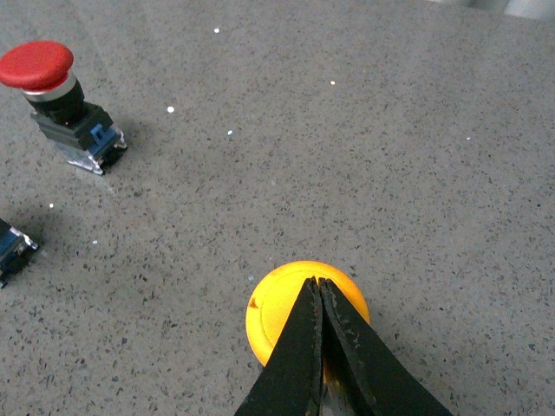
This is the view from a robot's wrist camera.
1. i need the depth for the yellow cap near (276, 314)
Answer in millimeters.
approximately 106 millimeters
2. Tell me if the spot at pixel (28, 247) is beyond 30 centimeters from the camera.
no
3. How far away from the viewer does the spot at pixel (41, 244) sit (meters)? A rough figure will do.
approximately 0.21 meters
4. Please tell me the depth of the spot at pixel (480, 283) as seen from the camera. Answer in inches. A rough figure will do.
approximately 8 inches
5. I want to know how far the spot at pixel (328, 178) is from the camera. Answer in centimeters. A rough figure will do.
approximately 24 centimeters
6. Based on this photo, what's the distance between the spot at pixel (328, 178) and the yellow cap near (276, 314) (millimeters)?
approximately 145 millimeters
